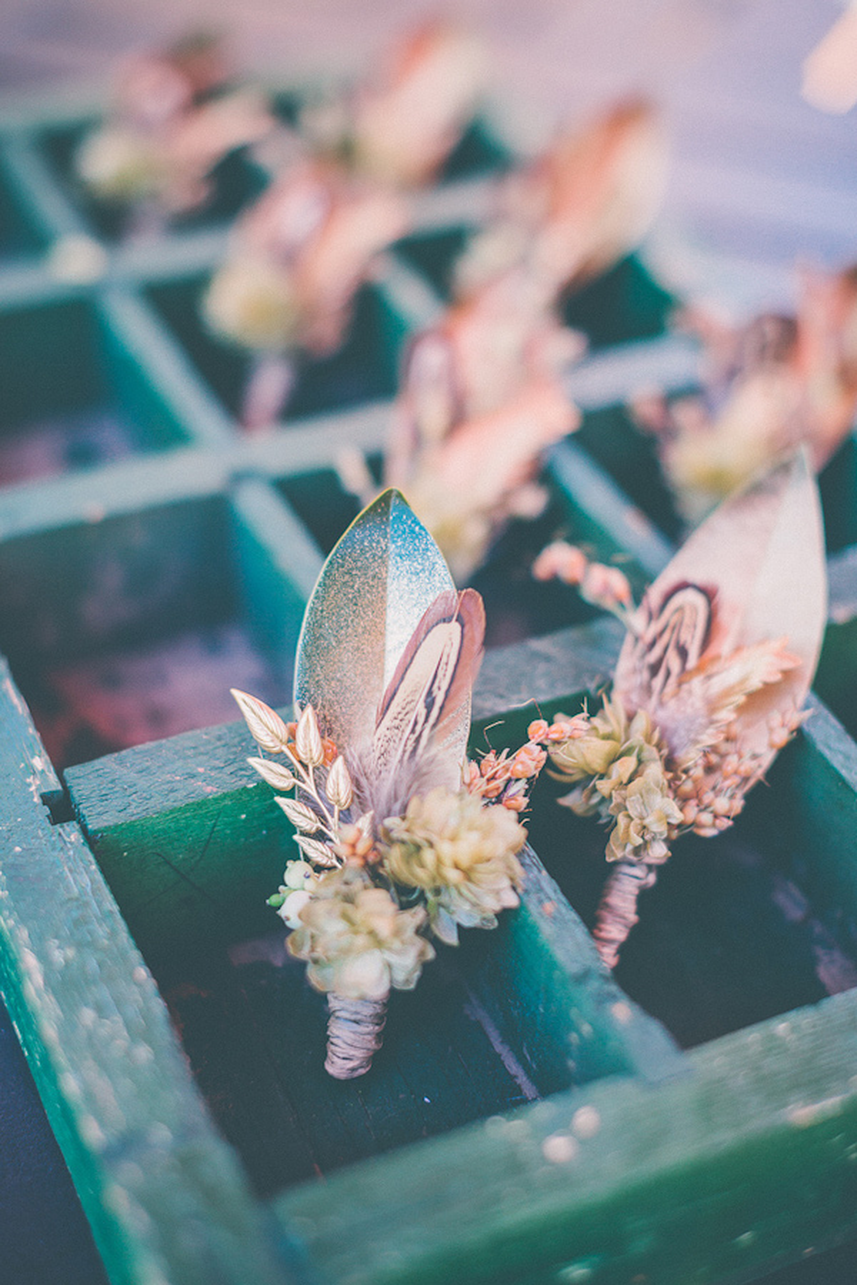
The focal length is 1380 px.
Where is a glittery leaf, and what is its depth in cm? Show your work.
Pixel: (366, 618)
Endpoints: (329, 736), (403, 499)
Size in the image = √((403 - 329)² + (736 - 499)²) = 248 px
True size ≈ 4.5 cm
Depth = focal length · true size / size in the image = 1380 · 4.5 / 248 = 25.0 cm
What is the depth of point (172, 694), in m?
0.343
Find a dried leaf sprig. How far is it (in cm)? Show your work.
Pixel: (692, 684)
Endpoints: (597, 945), (799, 457)
Size in the image = √((799 - 597)² + (945 - 457)²) = 528 px
True size ≈ 10.2 cm
Depth = focal length · true size / size in the image = 1380 · 10.2 / 528 = 26.7 cm
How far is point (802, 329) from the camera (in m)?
0.354
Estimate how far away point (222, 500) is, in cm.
34.5
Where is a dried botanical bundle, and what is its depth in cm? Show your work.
Pixel: (387, 778)
Endpoints: (362, 1074), (392, 491)
Size in the image = √((392 - 362)² + (1074 - 491)²) = 584 px
True size ≈ 10.3 cm
Depth = focal length · true size / size in the image = 1380 · 10.3 / 584 = 24.3 cm
